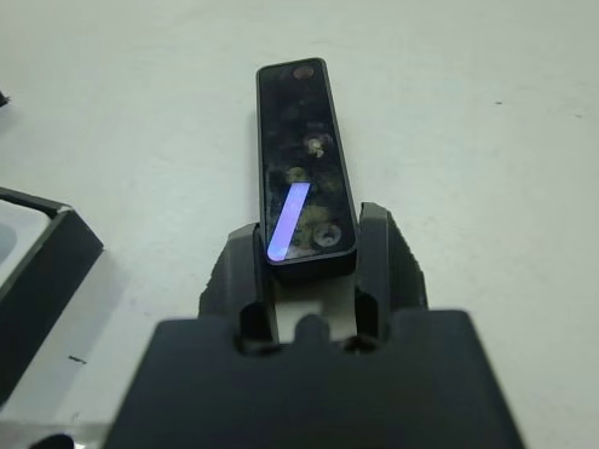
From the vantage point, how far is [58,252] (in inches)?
3.91

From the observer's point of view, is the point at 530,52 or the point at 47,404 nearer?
the point at 47,404

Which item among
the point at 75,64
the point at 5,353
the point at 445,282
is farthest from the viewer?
the point at 75,64

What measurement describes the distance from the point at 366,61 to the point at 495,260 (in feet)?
0.378

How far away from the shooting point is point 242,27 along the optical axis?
0.621ft

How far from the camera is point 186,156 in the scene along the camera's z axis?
0.454ft

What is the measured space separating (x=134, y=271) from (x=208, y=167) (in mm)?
46

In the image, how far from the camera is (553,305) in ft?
0.352

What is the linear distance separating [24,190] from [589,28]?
29.8 centimetres

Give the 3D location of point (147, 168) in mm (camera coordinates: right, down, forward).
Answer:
(-55, -20, 135)

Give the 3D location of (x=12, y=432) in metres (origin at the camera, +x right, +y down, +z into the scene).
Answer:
(-0.069, 0.050, 0.087)

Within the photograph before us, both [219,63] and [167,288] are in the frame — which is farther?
[219,63]

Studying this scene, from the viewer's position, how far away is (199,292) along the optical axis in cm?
10.8

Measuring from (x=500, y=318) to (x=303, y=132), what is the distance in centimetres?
8.6

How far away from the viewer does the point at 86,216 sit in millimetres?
122

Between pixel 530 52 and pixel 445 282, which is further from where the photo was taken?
pixel 530 52

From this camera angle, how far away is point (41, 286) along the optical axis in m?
0.096

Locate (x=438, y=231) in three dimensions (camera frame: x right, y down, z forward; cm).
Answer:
(4.8, 0.3, 12.2)

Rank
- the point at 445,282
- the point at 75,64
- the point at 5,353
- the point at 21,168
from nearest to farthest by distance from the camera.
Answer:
the point at 5,353
the point at 445,282
the point at 21,168
the point at 75,64

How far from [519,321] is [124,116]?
16.1 cm

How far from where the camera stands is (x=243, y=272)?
8.7cm

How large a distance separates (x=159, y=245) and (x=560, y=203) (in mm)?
145

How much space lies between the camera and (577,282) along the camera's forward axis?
112 mm
